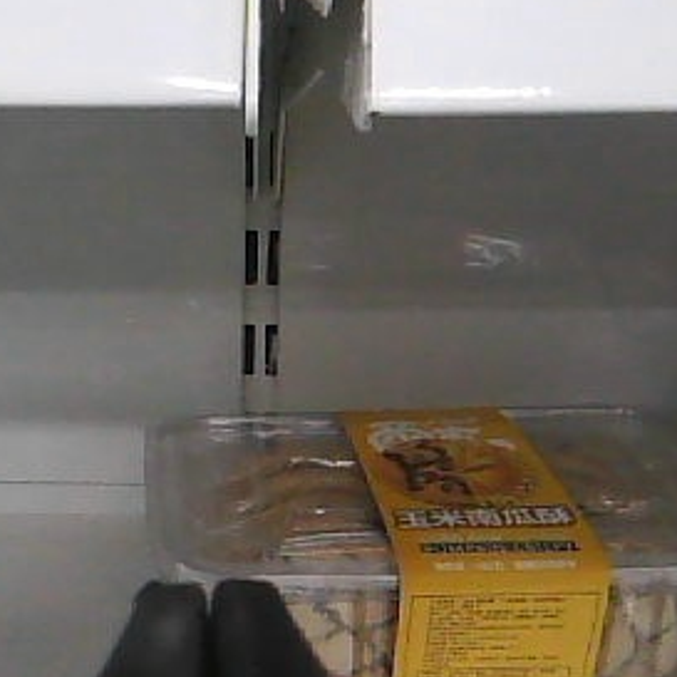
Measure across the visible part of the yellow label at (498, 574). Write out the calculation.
Physical size ≈ 7.3 cm
Endpoints: (400, 588), (609, 560)
Size in pixels = √((609 − 400)² + (588 − 560)²) = 211 px
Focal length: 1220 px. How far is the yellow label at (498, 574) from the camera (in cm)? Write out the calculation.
Distance from the camera = focal length × physical size ÷ size in pixels = 1220 × 7.3 ÷ 211 = 42.2 cm
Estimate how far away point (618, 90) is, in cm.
20.7
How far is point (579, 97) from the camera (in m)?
0.207
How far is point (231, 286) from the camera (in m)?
0.611
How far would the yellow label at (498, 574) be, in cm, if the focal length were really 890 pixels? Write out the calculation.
Distance from the camera = focal length × physical size ÷ size in pixels = 890 × 7.3 ÷ 211 = 30.8 cm
